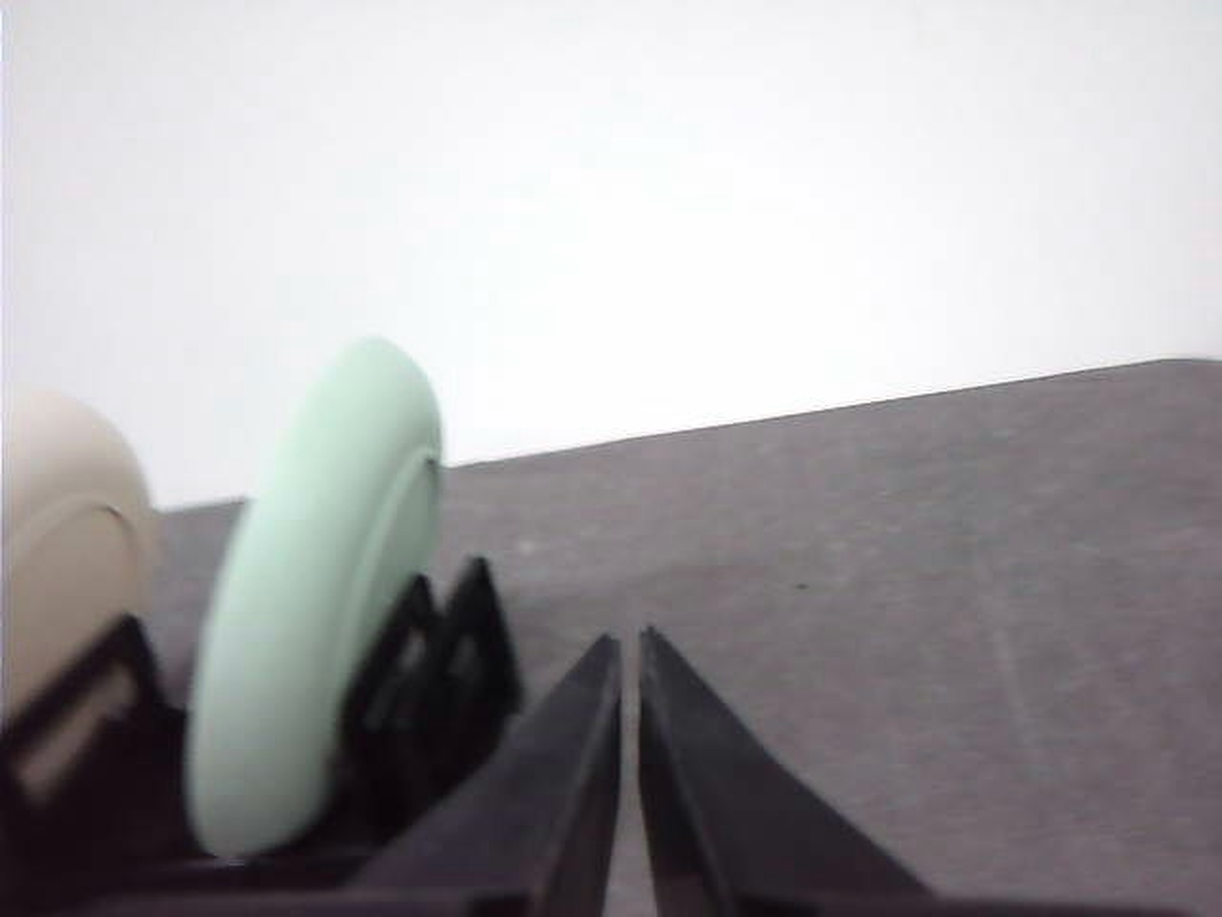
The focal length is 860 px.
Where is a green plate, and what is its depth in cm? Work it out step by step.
Location: (337, 530)
Endpoints: (204, 849), (409, 359)
Span in pixels = √((409 − 204)² + (849 − 359)²) = 531 px
True span ≈ 17.8 cm
Distance from the camera = focal length × true span ÷ span in pixels = 860 × 17.8 ÷ 531 = 28.8 cm
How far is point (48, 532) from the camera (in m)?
0.337
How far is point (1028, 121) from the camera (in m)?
0.655
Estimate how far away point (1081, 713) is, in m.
0.346
